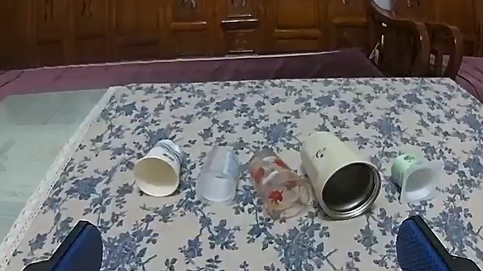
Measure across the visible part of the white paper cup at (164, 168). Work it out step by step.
Real span ≈ 7.0 cm
Edge pixels: (136, 162), (181, 172)
Span in the image = sqrt((181 - 136)^2 + (172 - 162)^2) = 46 px
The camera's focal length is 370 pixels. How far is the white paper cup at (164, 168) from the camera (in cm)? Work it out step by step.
Distance = focal length * real span / span in the image = 370 * 7.0 / 46 = 56.3 cm
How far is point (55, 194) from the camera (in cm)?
54.4
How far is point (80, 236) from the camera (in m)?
0.094
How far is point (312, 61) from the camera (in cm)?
146.2
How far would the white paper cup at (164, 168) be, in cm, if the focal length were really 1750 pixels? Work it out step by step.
Distance = focal length * real span / span in the image = 1750 * 7.0 / 46 = 266.3 cm
